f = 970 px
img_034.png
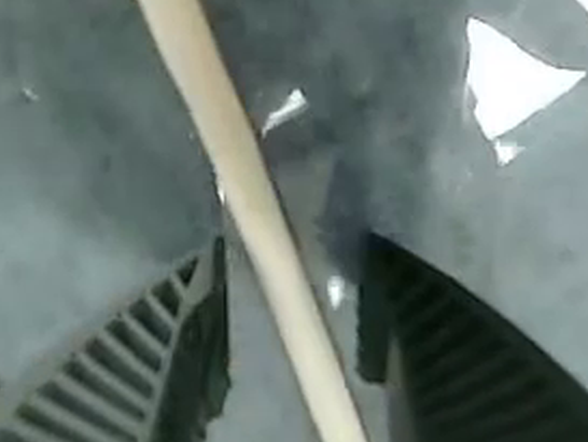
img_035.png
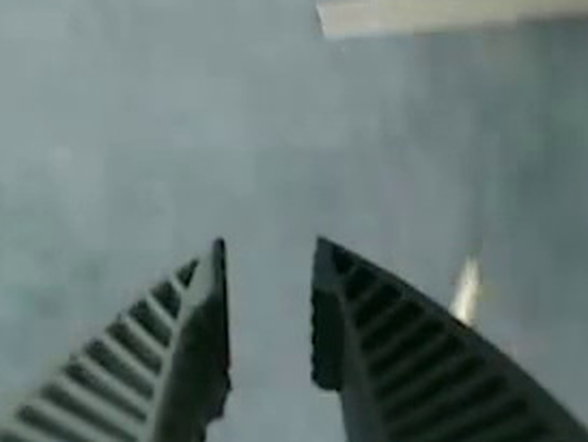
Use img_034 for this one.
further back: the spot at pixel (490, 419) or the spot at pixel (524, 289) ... The spot at pixel (524, 289)
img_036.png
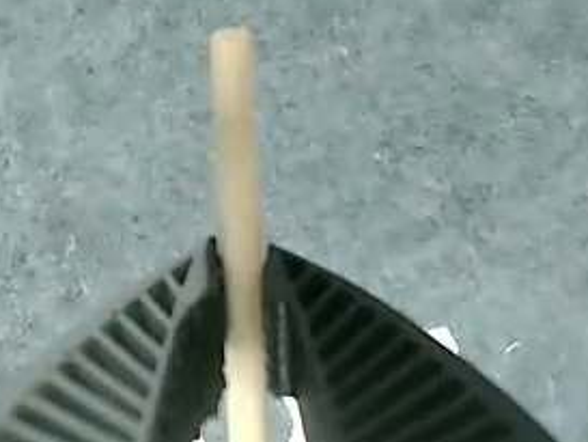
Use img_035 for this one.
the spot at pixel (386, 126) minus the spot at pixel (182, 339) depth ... 0.171 m
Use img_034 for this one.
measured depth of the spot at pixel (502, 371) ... 0.101 m
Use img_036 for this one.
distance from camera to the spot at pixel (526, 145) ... 0.256 m
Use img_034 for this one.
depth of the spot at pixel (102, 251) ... 0.125 m
